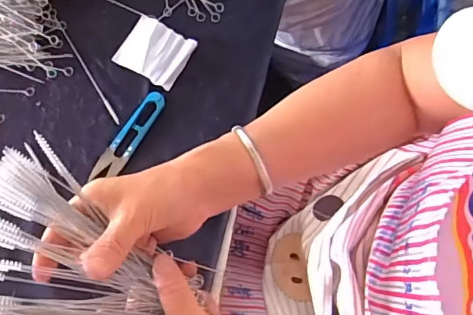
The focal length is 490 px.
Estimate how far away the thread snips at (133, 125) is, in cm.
54.6
